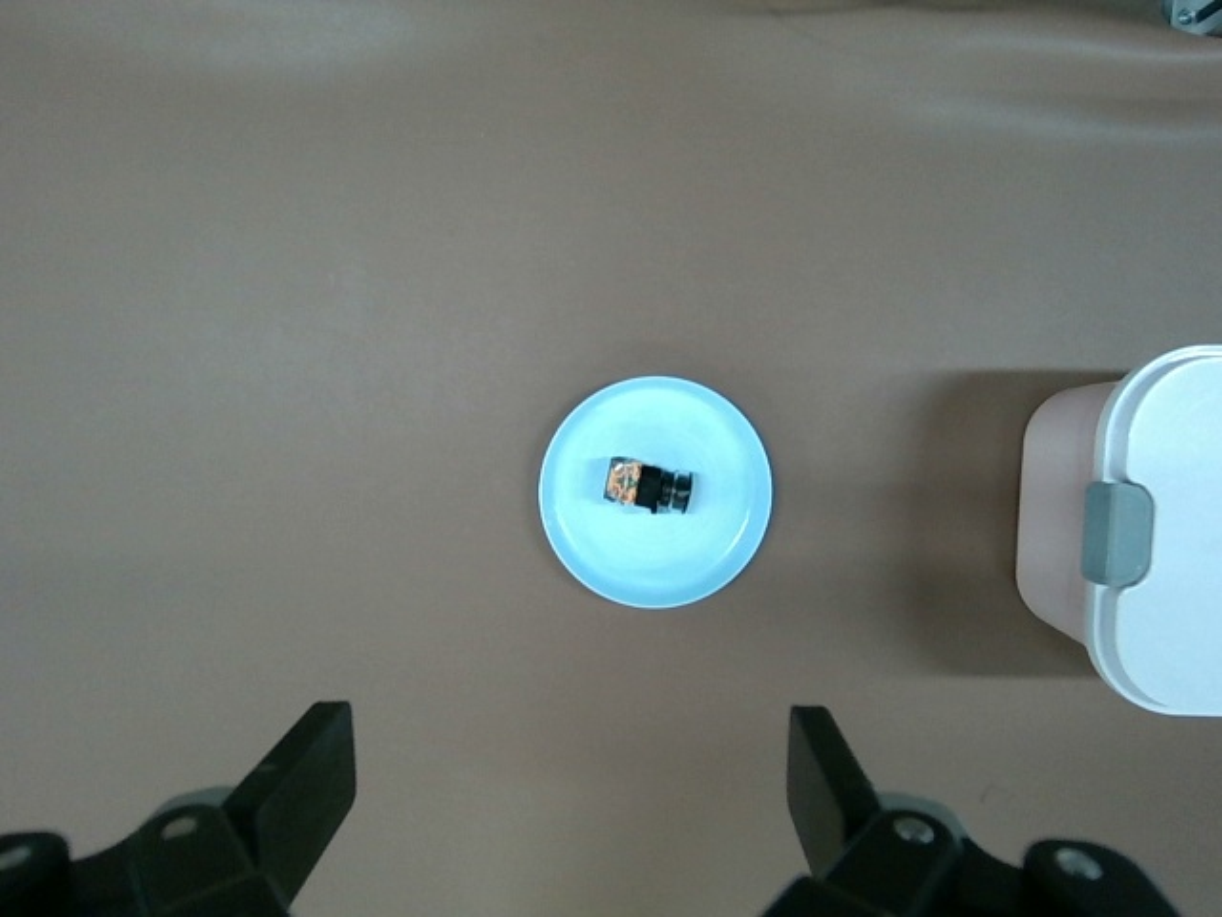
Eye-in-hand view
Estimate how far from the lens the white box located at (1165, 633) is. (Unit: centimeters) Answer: Its depth is about 46.4 centimeters.
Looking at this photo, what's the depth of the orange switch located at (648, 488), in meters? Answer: The depth is 0.578 meters.
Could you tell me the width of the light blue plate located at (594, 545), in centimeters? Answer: 18.7 centimeters or so.
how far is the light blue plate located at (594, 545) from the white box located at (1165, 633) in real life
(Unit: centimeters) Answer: Around 39.5 centimeters, point to point.
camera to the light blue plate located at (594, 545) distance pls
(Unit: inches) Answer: About 23.9 inches.
